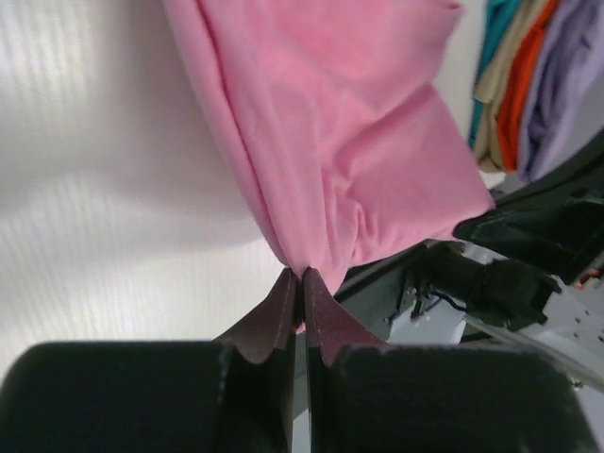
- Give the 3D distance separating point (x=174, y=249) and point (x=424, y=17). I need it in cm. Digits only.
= 23.9
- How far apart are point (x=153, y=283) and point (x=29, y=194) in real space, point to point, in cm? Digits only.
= 8.0
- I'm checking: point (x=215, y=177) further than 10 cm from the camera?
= Yes
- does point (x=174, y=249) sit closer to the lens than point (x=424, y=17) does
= Yes
